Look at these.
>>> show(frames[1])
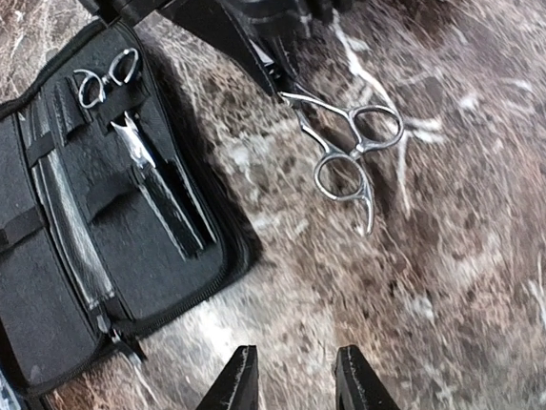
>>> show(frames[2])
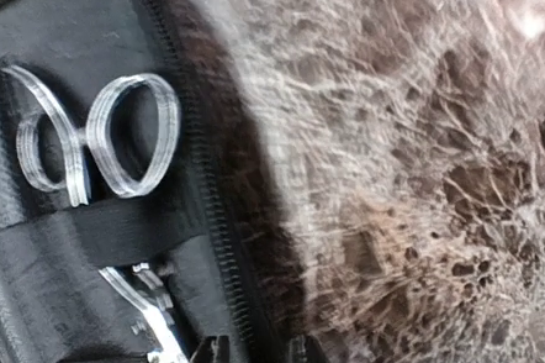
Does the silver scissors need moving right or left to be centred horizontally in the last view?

Right.

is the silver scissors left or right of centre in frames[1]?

Left.

